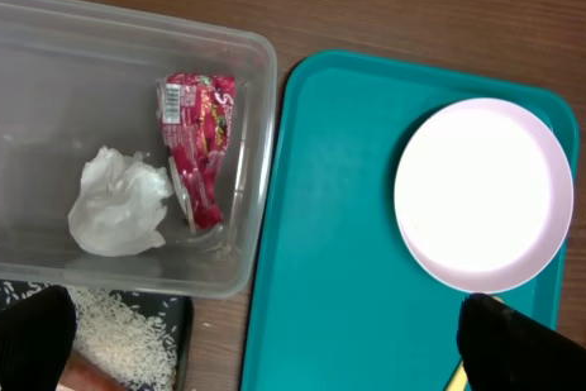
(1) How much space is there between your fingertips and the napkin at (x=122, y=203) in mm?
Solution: 246
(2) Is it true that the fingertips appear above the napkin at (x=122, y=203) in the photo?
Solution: no
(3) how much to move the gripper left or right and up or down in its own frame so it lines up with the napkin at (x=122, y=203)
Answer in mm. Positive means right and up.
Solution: -112, -93
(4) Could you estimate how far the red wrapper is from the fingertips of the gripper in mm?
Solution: 278
